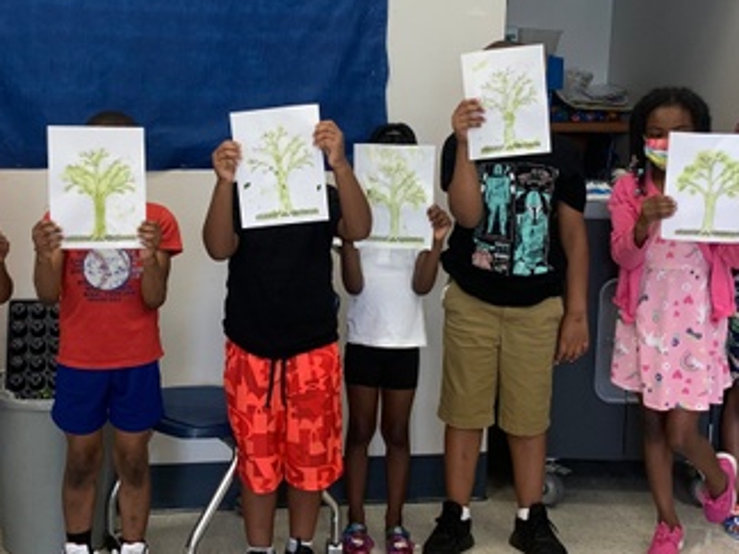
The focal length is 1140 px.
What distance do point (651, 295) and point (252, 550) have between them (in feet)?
4.48

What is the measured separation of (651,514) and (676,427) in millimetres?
499

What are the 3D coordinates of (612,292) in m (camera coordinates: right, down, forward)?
(0.80, 0.05, 3.78)

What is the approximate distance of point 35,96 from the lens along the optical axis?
11.1ft

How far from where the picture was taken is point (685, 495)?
3959 mm

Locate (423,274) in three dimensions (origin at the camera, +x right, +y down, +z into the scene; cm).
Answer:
(15, -1, 317)

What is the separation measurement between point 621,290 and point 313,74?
1.16m

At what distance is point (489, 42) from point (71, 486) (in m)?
1.89

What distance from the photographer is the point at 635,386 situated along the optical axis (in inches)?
135

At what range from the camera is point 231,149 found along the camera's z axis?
109 inches

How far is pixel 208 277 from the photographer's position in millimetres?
3600

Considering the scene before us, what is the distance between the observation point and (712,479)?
11.8 ft

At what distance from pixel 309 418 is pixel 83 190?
830mm

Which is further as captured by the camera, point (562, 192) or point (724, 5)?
point (724, 5)

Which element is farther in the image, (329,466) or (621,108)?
(621,108)

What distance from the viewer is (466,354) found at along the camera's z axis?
10.6 ft

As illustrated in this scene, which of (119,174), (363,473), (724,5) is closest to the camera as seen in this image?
(119,174)

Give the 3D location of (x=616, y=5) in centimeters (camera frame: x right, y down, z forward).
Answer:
(112, -123, 517)

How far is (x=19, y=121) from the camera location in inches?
134

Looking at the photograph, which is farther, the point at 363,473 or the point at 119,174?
the point at 363,473

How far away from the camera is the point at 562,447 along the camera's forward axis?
390cm

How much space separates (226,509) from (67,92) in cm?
144

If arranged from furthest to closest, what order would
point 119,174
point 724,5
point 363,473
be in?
point 724,5 → point 363,473 → point 119,174
